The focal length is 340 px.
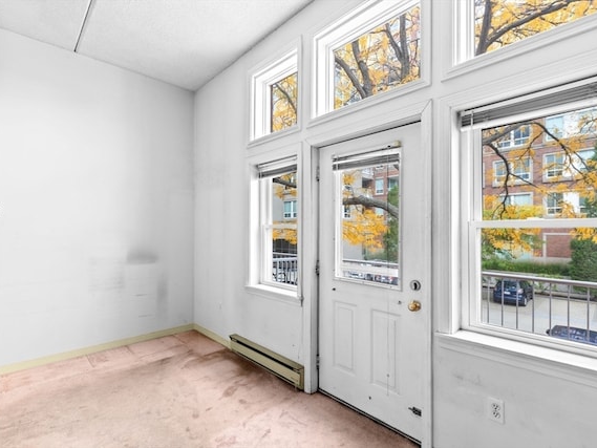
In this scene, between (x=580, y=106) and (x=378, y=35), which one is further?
(x=378, y=35)

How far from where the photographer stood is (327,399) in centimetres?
262

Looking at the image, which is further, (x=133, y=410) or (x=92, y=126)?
(x=92, y=126)

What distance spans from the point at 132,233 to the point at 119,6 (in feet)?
7.31

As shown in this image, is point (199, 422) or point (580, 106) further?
point (199, 422)

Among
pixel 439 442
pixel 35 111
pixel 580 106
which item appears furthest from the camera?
pixel 35 111

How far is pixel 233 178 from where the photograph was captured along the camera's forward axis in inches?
146

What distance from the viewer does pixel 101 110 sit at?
371 centimetres

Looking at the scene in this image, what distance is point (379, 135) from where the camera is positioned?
235cm

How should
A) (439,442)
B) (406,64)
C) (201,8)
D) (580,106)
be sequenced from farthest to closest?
(201,8) > (406,64) > (439,442) > (580,106)

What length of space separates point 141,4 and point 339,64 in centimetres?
167

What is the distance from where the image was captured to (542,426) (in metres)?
1.56

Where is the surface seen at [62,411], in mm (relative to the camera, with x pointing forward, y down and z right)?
(2493, 1360, -1707)

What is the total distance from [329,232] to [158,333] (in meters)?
2.66

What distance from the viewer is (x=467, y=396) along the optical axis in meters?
1.81

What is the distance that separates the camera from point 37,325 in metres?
3.33

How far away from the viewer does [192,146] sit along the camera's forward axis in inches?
172

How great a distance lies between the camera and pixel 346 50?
2.69m

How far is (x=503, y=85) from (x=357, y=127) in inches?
36.7

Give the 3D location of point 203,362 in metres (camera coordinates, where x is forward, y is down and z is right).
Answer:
(3.33, 1.35, -0.93)

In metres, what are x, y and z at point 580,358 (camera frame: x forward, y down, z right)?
(1.51, 0.61, 1.29)

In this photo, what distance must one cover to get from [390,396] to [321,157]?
1818 millimetres

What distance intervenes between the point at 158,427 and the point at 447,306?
2027mm
